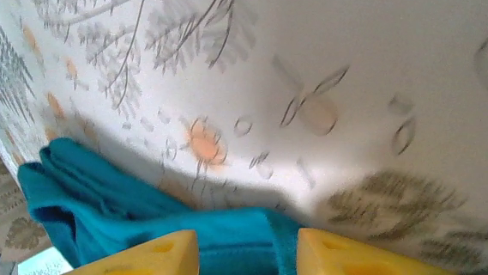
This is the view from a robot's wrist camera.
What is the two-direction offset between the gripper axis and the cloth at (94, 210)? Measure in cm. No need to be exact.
7 cm to the left, 4 cm down
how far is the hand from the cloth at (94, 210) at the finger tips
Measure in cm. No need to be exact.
around 10 cm
